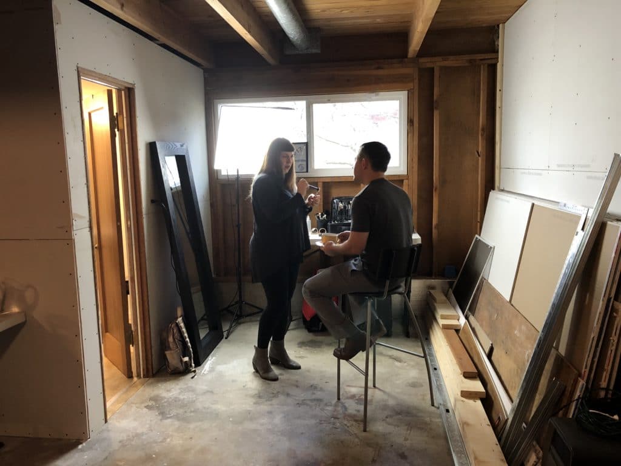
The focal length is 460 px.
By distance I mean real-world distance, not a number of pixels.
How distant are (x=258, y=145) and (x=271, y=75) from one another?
2.84ft

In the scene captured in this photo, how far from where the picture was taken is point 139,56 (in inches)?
119

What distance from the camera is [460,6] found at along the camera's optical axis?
3.37 m

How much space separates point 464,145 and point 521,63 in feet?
2.83

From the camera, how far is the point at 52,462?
7.32 ft

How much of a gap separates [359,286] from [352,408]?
74 centimetres

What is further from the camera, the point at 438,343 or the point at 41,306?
the point at 438,343

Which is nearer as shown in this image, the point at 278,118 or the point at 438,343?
the point at 438,343

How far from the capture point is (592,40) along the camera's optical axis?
7.36 ft

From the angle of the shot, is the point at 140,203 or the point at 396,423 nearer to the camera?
the point at 396,423

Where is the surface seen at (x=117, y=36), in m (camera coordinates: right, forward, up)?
(-1.14, 2.75, 1.16)

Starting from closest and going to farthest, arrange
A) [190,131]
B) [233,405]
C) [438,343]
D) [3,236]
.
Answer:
[3,236] → [233,405] → [438,343] → [190,131]

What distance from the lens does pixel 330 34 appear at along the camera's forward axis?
13.1ft

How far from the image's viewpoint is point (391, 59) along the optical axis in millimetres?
4043

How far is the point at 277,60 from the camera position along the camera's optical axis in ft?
13.4

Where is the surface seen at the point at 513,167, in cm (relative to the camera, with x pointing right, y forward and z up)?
(153, 349, 49)

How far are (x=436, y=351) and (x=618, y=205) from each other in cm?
164

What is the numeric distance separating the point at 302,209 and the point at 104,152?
1355 mm

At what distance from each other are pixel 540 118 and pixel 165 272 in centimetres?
272

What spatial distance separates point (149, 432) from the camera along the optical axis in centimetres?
247

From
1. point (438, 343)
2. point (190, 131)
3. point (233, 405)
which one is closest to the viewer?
point (233, 405)

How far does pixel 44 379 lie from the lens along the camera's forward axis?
7.86 ft

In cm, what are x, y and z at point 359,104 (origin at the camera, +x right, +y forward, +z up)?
(44, 414, 114)
